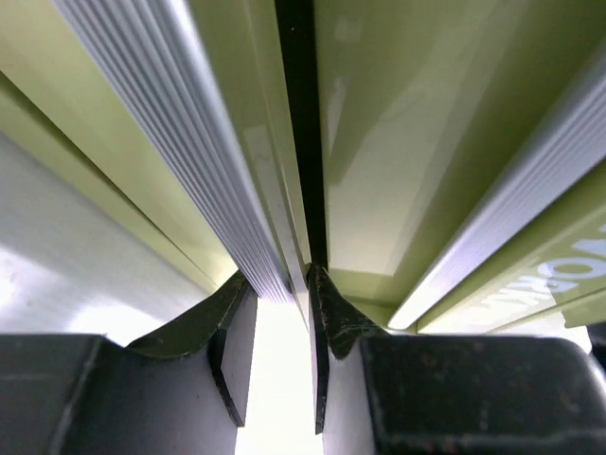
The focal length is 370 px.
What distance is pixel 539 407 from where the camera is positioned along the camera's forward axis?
0.098ft

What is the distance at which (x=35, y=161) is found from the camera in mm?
113

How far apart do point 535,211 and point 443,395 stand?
0.072 m

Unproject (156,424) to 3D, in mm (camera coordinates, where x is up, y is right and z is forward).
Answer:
(-28, -20, 53)

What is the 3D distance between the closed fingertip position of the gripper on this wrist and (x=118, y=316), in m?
0.079

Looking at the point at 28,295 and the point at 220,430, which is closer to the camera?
the point at 220,430

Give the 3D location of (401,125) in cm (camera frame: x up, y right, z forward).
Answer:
(2.3, 2.3, 8.1)

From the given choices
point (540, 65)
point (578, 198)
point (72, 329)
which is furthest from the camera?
point (72, 329)

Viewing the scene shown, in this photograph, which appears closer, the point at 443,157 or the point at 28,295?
the point at 443,157

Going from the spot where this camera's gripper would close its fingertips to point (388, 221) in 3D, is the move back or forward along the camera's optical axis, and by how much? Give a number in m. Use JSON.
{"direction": "back", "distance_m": 0.030}

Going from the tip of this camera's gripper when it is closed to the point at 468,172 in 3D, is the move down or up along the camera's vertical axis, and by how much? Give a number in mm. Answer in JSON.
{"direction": "up", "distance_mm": 31}

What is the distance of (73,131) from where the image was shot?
109 mm

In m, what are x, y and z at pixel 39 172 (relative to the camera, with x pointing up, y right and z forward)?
(0.019, -0.081, 0.115)

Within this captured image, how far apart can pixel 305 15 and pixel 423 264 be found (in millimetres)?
109

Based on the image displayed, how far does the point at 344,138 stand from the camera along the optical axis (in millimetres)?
88

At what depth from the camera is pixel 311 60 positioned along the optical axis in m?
0.070

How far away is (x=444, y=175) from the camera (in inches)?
3.67

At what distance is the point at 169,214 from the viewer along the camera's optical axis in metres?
0.155

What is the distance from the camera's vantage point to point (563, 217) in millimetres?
88

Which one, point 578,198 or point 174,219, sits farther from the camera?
point 174,219

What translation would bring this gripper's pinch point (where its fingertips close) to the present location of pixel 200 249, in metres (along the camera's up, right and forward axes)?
(0.007, -0.043, 0.038)

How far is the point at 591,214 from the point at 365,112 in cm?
5.5

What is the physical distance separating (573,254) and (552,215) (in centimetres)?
1.9

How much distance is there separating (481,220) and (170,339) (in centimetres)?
7.9

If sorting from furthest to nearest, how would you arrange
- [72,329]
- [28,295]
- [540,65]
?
[72,329], [28,295], [540,65]

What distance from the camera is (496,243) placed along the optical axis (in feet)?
0.339
